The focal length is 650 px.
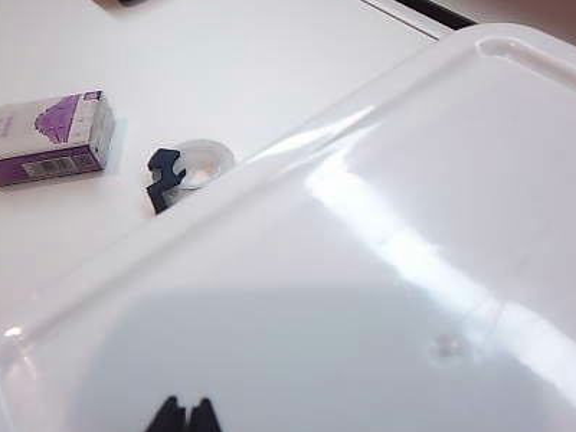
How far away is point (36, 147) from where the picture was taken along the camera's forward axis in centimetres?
39.0

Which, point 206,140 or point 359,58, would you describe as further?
point 359,58

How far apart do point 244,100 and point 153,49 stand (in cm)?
10.6

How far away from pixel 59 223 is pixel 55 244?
0.015m

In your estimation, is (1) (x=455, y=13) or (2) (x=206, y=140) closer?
(2) (x=206, y=140)

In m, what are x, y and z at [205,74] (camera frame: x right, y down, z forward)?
(-0.059, -0.101, 0.458)

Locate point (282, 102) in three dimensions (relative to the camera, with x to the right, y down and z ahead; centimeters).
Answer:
(-0.3, -7.4, 42.4)

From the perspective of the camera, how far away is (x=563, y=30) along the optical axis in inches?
16.85

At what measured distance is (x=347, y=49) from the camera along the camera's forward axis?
1.479ft

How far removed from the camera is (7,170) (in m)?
0.400

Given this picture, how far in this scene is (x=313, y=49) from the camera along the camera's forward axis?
45.7 cm

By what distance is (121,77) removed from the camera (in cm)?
47.4

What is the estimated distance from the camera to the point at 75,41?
20.37 inches

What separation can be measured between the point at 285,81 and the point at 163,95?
0.285 ft

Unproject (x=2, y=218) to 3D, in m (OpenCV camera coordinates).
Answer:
(-0.175, 0.001, 0.395)

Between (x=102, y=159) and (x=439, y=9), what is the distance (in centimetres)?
25.8

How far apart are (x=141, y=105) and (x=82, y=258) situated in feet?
0.429

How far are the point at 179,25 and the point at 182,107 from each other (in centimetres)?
10.5

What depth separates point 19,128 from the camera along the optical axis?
40.5 cm

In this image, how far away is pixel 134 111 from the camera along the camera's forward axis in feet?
1.457
